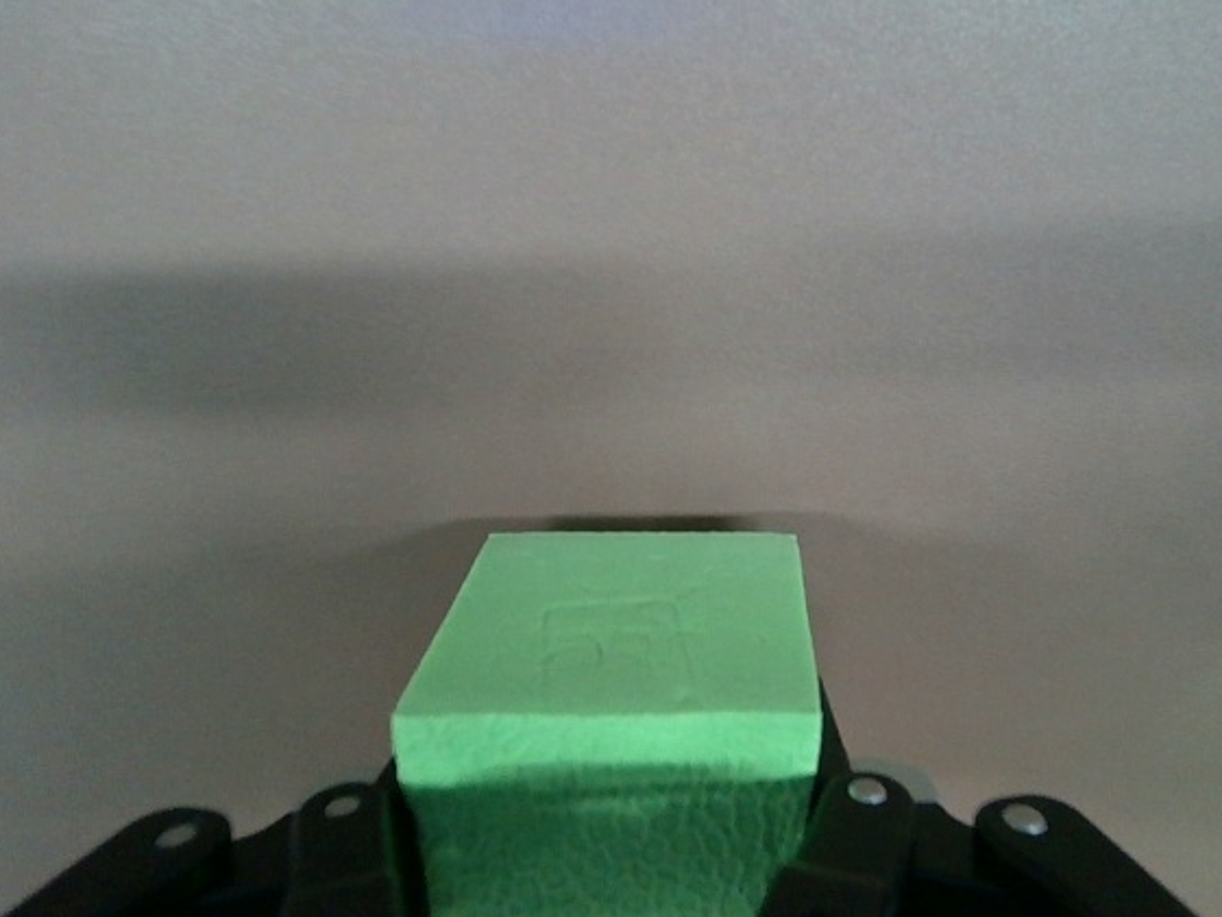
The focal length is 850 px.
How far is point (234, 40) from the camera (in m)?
0.151
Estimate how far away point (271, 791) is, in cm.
20.4
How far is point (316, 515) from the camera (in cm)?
18.1
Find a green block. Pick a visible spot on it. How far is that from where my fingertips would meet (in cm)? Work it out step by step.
Where the fingertips would meet: at (633, 708), depth ~ 16.4 cm
Green block: at (608, 713), depth ~ 11.0 cm
Ahead = object depth - fingertip depth = 11.0 - 16.4 = -5.4 cm
Right of the fingertips ~ 0.0 cm
Down from the fingertips ~ -1.9 cm
Straight-line distance = sqrt(ahead**2 + right**2 + down**2) = sqrt((-5.4)**2 + 0.0**2 + (-1.9)**2) = 5.7 cm
